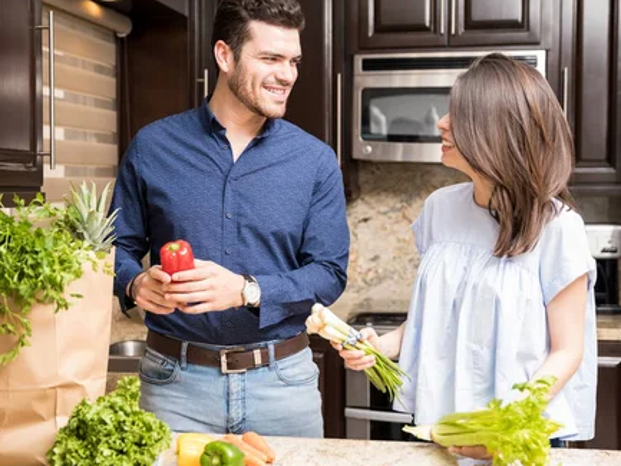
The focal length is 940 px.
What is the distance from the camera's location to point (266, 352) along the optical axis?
2.20 metres

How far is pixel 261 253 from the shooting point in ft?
7.40

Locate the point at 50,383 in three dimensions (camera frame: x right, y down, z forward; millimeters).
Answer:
(-420, 243, 1511)

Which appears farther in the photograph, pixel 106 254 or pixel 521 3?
pixel 521 3

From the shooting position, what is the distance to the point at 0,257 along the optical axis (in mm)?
1479

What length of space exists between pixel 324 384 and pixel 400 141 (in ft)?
3.35

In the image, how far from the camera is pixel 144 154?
7.68ft

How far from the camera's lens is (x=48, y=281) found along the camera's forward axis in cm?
147

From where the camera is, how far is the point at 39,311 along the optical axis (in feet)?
4.92

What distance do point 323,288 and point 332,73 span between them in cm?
178

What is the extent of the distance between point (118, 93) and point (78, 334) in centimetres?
252

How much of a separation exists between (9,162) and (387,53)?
1867mm

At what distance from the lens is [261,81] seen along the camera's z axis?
2274 millimetres

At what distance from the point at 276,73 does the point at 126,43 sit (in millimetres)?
1741

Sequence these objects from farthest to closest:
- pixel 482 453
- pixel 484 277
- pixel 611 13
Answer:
pixel 611 13, pixel 484 277, pixel 482 453

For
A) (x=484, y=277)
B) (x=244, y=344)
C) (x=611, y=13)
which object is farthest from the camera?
(x=611, y=13)

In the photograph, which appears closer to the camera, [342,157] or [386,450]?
[386,450]

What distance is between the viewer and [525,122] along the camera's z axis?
1.80m

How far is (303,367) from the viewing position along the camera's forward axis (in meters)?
2.26

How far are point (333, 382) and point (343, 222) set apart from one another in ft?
4.45

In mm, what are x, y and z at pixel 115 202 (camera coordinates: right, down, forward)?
(-487, -75, 2336)

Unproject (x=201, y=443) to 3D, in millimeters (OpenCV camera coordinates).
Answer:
(-185, 359, 1595)

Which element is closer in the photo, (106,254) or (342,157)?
(106,254)
